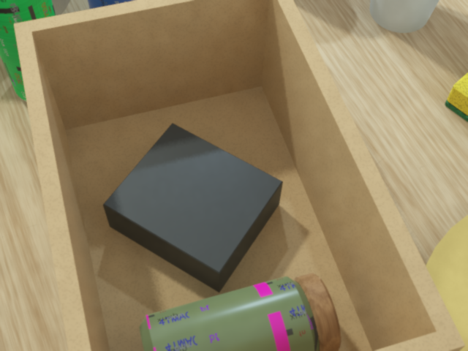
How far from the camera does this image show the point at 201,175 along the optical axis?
483 millimetres

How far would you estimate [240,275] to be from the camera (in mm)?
480

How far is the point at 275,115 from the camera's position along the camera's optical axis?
55.7 centimetres

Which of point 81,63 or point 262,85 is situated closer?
point 81,63

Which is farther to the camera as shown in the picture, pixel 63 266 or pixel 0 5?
pixel 0 5

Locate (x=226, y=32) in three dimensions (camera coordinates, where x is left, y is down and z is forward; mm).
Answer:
(6, -114, 507)

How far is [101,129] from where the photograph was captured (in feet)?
1.803

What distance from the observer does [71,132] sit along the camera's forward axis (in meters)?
0.547

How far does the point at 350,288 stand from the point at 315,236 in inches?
2.06

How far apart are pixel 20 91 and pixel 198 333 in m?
0.283

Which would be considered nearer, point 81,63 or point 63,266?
point 63,266

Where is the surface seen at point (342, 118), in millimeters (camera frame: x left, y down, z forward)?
(-71, -37, 414)

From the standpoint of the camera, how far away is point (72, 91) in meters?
0.512

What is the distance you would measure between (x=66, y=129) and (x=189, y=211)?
15.3cm

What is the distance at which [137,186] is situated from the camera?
0.477m

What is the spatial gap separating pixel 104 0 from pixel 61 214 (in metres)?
0.269

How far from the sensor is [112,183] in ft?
1.708

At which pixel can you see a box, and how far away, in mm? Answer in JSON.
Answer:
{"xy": [194, 205], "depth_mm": 469}
